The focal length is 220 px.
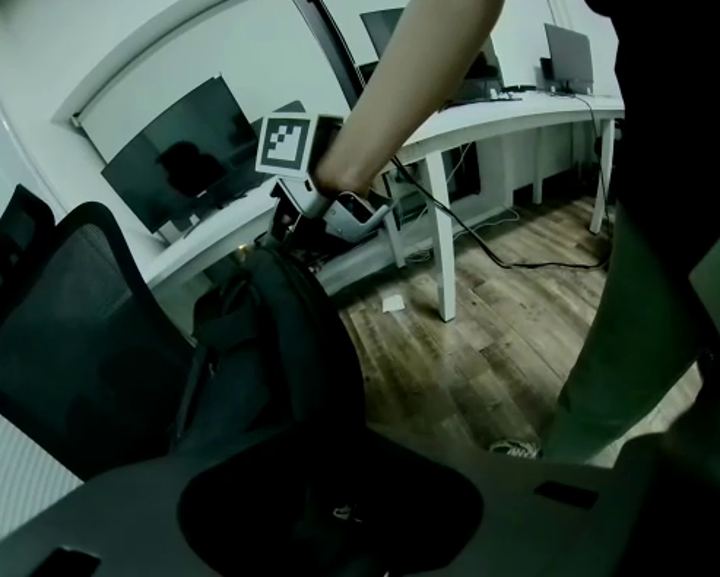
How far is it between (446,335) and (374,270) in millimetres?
710

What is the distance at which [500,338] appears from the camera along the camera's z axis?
87.0cm

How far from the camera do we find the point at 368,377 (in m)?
0.945

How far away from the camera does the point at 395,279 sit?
1.386 m

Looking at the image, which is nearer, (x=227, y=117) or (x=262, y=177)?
(x=227, y=117)

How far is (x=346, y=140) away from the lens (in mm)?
201

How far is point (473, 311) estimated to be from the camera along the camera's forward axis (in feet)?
3.328

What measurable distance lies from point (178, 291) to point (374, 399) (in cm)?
123.1

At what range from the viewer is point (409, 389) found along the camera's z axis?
2.766 feet

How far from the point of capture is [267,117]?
0.625 ft

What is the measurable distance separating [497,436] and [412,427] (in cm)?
29.9

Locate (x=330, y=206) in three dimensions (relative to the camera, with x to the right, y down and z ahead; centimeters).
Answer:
(-3.0, -9.0, 23.7)

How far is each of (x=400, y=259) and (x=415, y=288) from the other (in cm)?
26.8

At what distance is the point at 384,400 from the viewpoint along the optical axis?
33.03 inches

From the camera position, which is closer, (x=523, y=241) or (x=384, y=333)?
(x=384, y=333)

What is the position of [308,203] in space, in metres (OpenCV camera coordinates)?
(-0.051, -0.089, 0.220)

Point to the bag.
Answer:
[272,339]

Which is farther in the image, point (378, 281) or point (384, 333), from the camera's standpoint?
point (378, 281)
